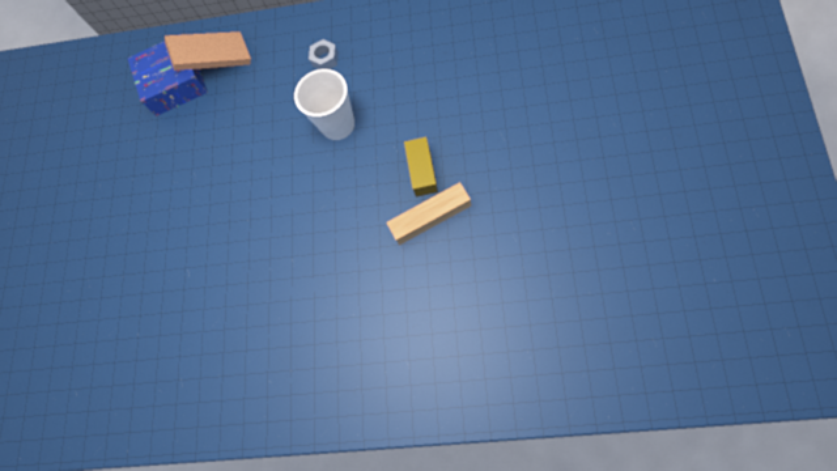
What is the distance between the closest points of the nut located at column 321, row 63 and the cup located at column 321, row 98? 68 millimetres.
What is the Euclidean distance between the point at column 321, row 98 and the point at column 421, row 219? 234 millimetres.
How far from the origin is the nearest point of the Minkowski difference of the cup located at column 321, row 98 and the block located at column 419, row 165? 86 millimetres.
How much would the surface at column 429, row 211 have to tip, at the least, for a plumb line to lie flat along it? 89 degrees.
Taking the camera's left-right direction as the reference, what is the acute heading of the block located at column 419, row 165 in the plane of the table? 80 degrees.
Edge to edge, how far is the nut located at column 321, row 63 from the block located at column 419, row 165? 188 millimetres.
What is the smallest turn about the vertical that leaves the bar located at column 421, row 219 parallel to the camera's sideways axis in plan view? 27 degrees.
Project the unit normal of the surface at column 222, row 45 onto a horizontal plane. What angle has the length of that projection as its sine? 30 degrees.
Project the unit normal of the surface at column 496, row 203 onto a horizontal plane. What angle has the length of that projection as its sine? 0 degrees.
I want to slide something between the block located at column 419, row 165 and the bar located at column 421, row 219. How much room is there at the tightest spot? 13 millimetres.
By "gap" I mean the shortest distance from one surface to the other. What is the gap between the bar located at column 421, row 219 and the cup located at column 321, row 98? 155 millimetres.
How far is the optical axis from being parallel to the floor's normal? 21 degrees.
